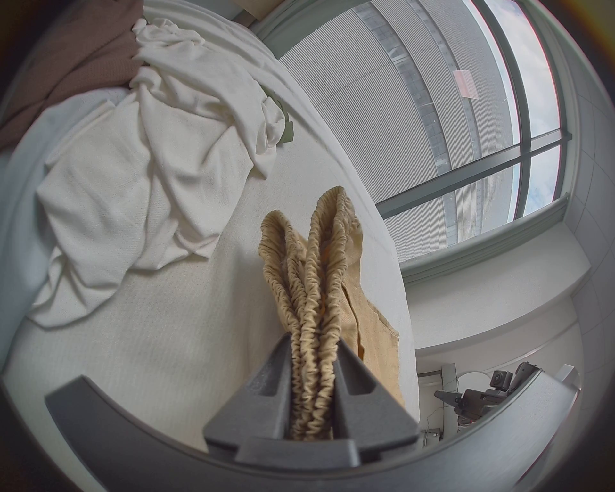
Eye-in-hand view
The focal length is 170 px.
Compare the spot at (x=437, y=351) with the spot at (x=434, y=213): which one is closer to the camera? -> spot at (x=434, y=213)
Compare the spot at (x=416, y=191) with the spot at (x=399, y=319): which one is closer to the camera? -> spot at (x=399, y=319)
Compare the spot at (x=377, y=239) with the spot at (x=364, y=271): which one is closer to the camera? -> spot at (x=364, y=271)
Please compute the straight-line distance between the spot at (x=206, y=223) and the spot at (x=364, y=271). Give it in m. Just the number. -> 0.336
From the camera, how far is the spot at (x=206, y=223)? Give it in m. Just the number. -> 0.096
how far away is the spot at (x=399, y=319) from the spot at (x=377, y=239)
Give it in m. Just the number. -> 0.329
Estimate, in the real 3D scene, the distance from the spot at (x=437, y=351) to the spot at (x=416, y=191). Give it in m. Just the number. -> 1.867
